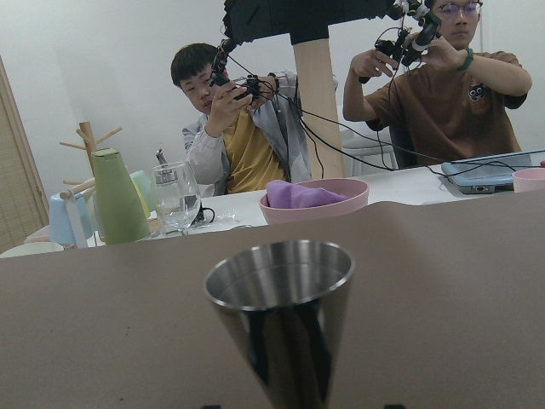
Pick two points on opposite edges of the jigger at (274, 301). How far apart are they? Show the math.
Physical span ≈ 4.8 cm
Opposite edges: (259, 380), (286, 241)
Apparent span = √((286 - 259)² + (380 - 241)²) = 142 px
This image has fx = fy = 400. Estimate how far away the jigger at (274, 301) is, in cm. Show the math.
Depth = focal length · physical span / apparent span = 400 · 4.8 / 142 = 13.5 cm
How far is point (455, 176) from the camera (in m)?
0.92
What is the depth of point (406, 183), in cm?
103.2
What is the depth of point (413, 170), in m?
1.15
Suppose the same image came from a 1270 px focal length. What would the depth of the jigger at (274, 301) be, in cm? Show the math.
Depth = focal length · physical span / apparent span = 1270 · 4.8 / 142 = 42.9 cm
